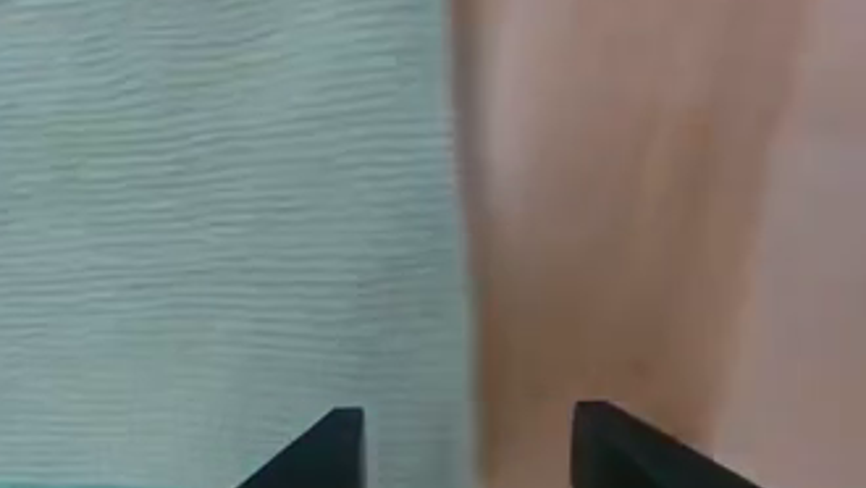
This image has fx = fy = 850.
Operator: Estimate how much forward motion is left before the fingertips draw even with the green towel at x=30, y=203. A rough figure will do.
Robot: 2in.
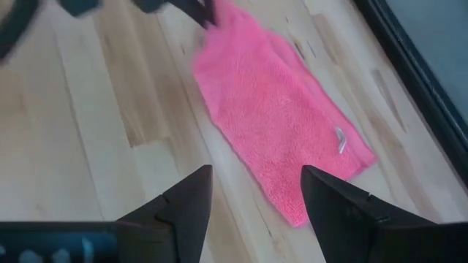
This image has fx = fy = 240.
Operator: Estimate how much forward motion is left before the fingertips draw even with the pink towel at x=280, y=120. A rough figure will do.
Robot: 8in.
